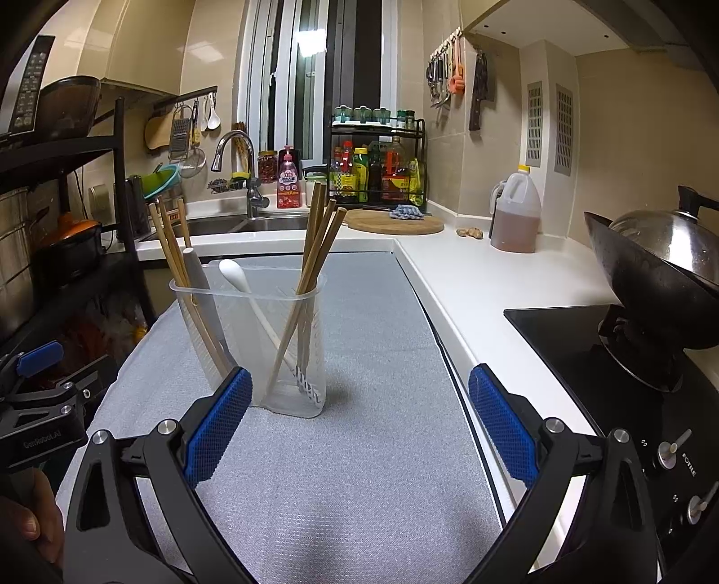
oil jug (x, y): column 516, row 214
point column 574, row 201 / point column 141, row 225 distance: 153.5 centimetres
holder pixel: column 274, row 350
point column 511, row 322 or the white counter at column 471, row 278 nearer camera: Point column 511, row 322
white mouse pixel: No white mouse in this image
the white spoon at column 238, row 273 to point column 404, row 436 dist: 23.1 centimetres
